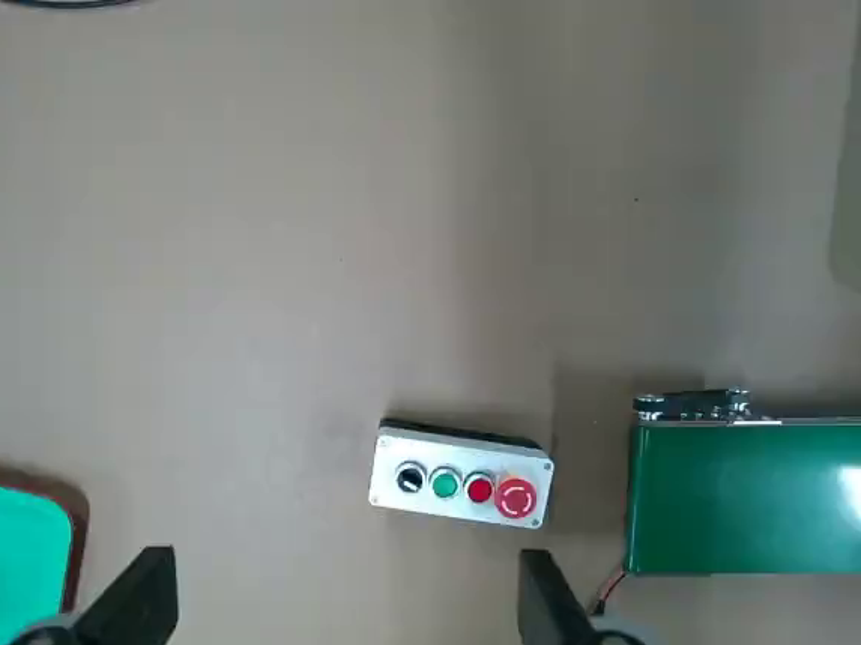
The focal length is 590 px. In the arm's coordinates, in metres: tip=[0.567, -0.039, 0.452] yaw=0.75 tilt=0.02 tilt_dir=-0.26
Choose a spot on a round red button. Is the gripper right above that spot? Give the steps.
Round red button: pixel (516, 499)
Spot straight below the gripper: (378, 356)
Error right in the picture ≈ 0.127 m
Error up in the picture ≈ -0.123 m
Picture right, in the arm's axes = (cos(yaw), sin(yaw)) = (cos(0.75), sin(0.75)) = (0.732, 0.682)
Picture up, in the arm's axes = (-sin(yaw), cos(yaw)) = (-0.682, 0.732)
Move = error right * picture right + error up * picture up = 0.127 * (0.732, 0.682) + (-0.123) * (-0.682, 0.732) = (0.177, -0.003) m
New position = tip + move = (0.567, -0.039) + (0.177, -0.003) = (0.744, -0.042) m
Length of the move = sqrt(0.177^2 + (-0.003)^2) = 0.177 m
Lined up (within 0.02 m)? 0.177 >= 0.02, so no
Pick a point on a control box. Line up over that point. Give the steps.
Control box: pixel (432, 469)
Spot straight below the gripper: (378, 356)
Error right in the picture ≈ 0.052 m
Error up in the picture ≈ -0.100 m
Picture right, in the arm's axes = (cos(yaw), sin(yaw)) = (cos(0.75), sin(0.75)) = (0.732, 0.682)
Picture up, in the arm's axes = (-sin(yaw), cos(yaw)) = (-0.682, 0.732)
Move = error right * picture right + error up * picture up = 0.052 * (0.732, 0.682) + (-0.100) * (-0.682, 0.732) = (0.106, -0.038) m
New position = tip + move = (0.567, -0.039) + (0.106, -0.038) = (0.673, -0.077) m
Length of the move = sqrt(0.106^2 + (-0.038)^2) = 0.113 m
Lined up before the move (within 0.02 m)? 0.113 >= 0.02, so no
